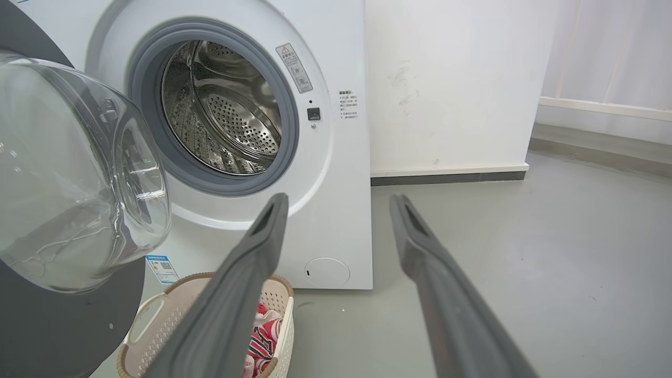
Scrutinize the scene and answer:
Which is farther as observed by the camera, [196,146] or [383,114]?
[383,114]

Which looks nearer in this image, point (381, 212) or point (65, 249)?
point (65, 249)

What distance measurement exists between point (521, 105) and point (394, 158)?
50.8 centimetres

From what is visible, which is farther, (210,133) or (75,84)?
(210,133)

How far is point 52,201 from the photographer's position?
0.25m

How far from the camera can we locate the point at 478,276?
0.70 metres

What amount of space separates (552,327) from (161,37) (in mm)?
977

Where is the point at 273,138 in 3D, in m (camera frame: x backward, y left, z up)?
(-0.892, 0.207, 0.162)

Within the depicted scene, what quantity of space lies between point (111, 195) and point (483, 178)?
48.31 inches

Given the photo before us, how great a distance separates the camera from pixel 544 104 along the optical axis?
1332 millimetres

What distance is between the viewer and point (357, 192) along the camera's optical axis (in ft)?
1.71

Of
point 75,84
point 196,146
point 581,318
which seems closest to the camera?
point 75,84

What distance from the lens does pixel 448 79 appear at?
3.089ft

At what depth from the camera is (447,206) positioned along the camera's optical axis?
1.00 meters

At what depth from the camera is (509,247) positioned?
783mm

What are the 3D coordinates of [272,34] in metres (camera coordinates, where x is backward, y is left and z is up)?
(-0.415, 0.099, 0.244)

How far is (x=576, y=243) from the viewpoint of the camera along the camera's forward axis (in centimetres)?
75.9

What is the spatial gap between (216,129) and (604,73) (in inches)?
66.24

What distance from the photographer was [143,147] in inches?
15.21

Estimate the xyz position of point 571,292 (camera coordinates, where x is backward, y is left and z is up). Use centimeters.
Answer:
(-62.1, -59.4, -26.8)

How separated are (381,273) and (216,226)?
18.36 inches

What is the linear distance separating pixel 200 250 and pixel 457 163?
100.5 centimetres

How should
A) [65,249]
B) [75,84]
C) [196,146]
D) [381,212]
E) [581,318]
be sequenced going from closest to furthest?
[65,249] → [75,84] → [581,318] → [196,146] → [381,212]
